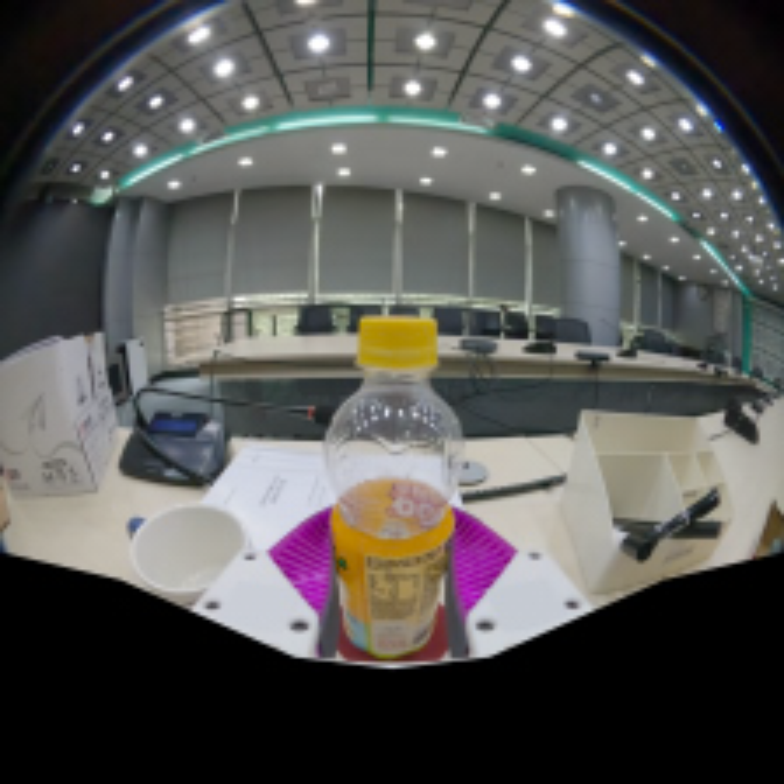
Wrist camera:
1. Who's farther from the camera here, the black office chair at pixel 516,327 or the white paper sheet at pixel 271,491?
The black office chair
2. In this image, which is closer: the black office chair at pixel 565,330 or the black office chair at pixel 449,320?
The black office chair at pixel 565,330
